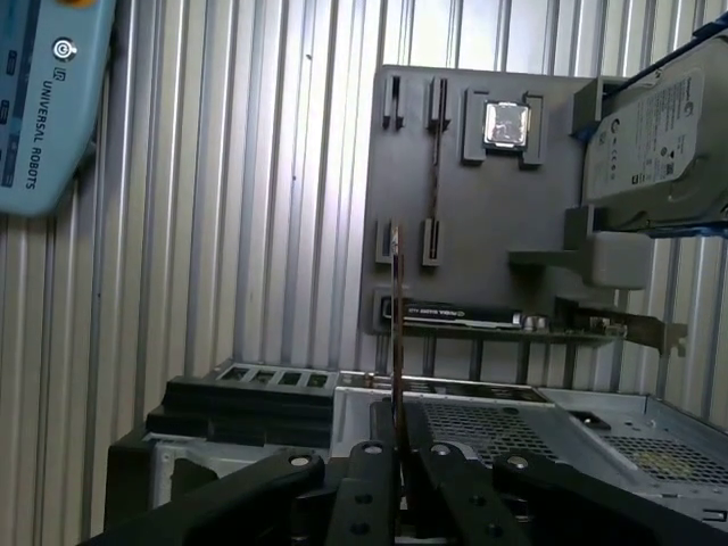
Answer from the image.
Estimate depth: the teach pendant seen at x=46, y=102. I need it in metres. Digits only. 0.319
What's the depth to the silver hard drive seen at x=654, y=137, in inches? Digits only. 10.7
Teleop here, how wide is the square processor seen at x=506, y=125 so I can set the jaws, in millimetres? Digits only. 34
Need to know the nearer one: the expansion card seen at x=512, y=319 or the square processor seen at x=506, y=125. expansion card
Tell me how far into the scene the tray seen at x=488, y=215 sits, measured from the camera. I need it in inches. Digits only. 14.1
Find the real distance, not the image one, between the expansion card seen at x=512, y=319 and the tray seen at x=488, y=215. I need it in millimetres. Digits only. 101
